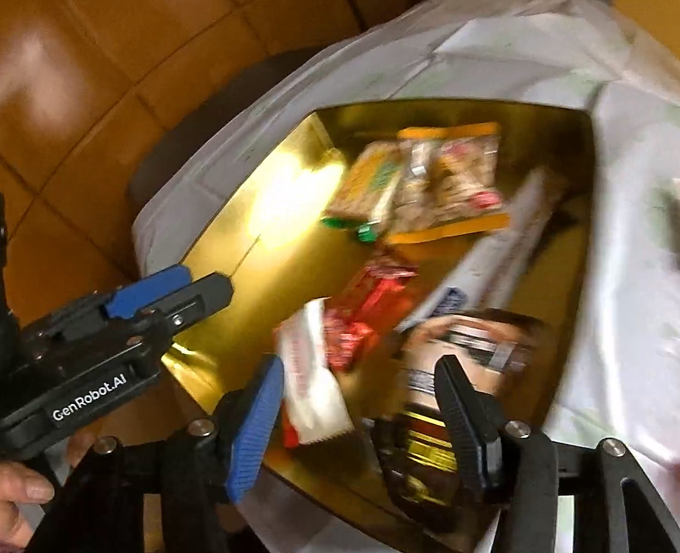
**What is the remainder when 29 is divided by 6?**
The remainder is 5, because 6 times 4 is 24.

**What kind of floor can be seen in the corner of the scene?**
It is a brownish-orange tiled floor.

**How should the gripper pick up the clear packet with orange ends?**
Grip it gently by one edge so that the contents aren't crushed.

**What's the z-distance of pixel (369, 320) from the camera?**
Pixel (369, 320) is at a depth of 208 millimetres.

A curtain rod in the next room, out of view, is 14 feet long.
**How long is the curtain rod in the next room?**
14 feet

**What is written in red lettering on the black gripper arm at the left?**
The lettering is white, not red; it reads GenRobot.AI.

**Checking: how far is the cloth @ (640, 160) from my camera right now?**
Looking through the camera, the cloth @ (640, 160) is about 189 millimetres away.

